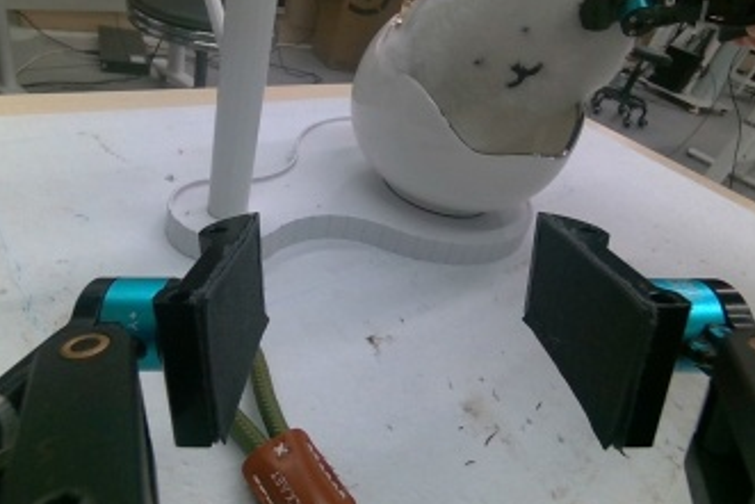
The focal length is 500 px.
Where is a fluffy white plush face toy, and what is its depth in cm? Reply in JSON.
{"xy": [489, 42], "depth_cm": 24.9}
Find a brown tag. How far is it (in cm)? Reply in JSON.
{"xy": [297, 489], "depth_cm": 15.0}
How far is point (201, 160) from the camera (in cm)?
31.7
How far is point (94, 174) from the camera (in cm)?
27.6
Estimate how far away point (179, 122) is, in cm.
35.0
